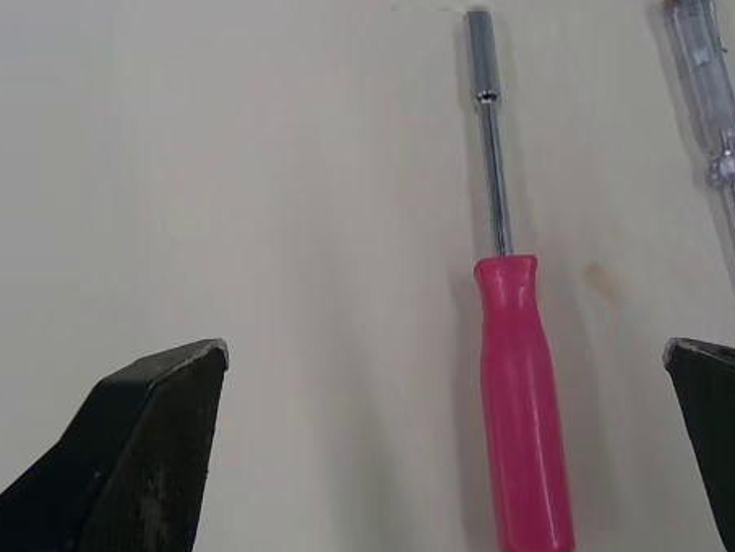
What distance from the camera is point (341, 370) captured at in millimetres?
206

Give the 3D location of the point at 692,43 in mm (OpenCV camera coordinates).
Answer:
(109, -78, 213)

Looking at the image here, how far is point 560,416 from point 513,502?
0.033 metres

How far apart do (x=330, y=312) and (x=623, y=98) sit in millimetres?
125

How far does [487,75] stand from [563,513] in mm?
140

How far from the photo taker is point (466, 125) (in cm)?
22.6

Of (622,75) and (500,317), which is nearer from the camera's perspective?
(500,317)

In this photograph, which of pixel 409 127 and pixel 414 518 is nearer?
pixel 414 518

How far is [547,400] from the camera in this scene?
179 millimetres

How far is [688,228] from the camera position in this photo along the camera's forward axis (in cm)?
20.2

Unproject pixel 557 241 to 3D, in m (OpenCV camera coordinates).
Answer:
(0.062, -0.011, 0.208)

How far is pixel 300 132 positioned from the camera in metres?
0.233

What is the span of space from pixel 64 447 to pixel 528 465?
134 mm

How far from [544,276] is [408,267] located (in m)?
0.044

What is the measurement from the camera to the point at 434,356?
0.203 m

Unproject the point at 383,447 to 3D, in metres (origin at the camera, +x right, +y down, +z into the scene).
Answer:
(0.005, 0.052, 0.195)

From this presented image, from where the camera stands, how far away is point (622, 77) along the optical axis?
0.223 metres

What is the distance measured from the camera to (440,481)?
189 mm

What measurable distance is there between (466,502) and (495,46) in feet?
0.509

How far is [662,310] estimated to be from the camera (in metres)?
0.195

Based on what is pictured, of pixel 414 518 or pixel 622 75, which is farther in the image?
pixel 622 75
